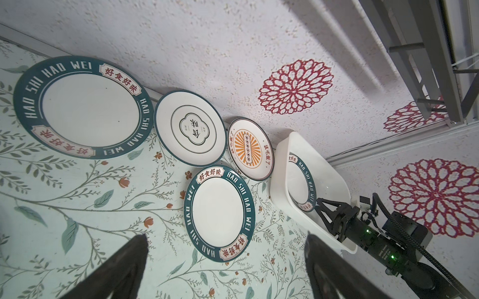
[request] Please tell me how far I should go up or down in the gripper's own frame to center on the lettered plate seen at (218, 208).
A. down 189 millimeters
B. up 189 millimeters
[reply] A
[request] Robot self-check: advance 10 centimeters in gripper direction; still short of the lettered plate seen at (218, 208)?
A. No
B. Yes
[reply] B
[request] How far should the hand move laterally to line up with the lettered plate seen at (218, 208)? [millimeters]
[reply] Left 11 millimeters.
